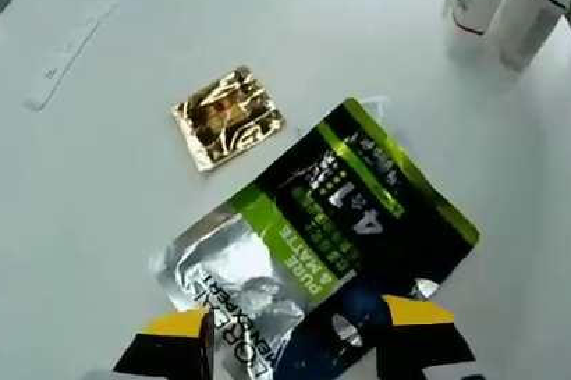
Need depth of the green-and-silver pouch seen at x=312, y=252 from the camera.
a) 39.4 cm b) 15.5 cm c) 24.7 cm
b) 15.5 cm
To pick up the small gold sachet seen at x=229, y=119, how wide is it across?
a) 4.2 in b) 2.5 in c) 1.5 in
b) 2.5 in
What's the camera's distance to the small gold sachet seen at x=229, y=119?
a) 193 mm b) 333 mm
a) 193 mm
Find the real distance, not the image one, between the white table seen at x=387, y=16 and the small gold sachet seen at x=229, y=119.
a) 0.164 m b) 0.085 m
a) 0.164 m
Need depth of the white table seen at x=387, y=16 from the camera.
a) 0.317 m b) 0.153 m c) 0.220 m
c) 0.220 m
